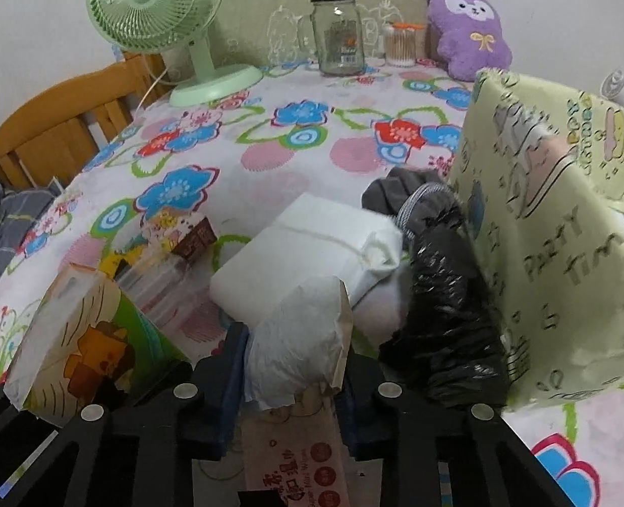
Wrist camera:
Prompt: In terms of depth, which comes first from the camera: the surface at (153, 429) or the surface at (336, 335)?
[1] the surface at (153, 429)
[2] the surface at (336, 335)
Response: [1] the surface at (153, 429)

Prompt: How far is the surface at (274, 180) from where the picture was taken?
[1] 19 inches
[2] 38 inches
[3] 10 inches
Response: [3] 10 inches

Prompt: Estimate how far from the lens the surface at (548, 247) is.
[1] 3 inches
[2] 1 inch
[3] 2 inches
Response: [1] 3 inches

